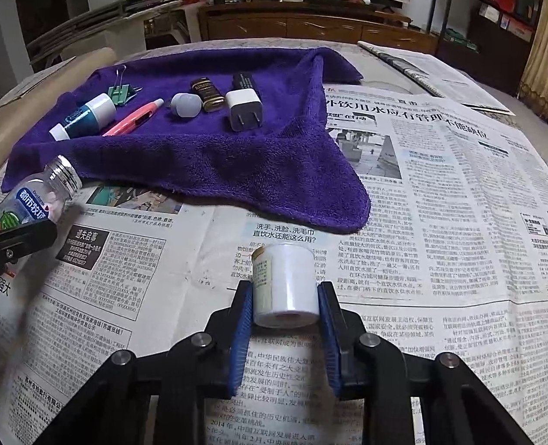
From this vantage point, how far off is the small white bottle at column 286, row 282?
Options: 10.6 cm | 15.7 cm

10.6 cm

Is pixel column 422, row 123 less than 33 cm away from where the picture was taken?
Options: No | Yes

Yes

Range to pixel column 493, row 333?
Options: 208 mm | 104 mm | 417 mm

104 mm

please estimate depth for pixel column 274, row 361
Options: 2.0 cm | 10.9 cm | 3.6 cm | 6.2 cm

10.9 cm

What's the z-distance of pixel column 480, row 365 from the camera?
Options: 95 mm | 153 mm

95 mm

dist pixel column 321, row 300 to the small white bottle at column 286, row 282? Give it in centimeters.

1.6 cm.

